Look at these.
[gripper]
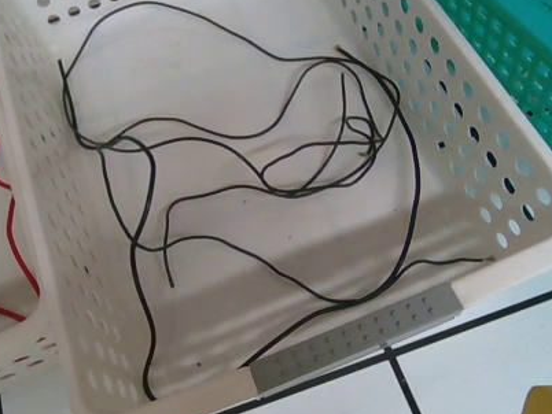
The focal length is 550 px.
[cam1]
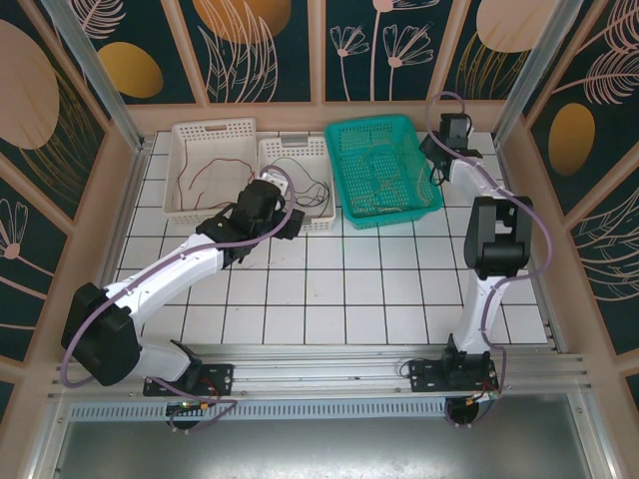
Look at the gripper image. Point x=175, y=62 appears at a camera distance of 358 mm.
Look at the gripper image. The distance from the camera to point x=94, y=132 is 339 mm.
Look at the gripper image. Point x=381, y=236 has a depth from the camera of 298 mm.
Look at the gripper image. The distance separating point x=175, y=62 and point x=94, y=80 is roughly 55 mm.
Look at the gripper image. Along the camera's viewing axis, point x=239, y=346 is 277 mm out.
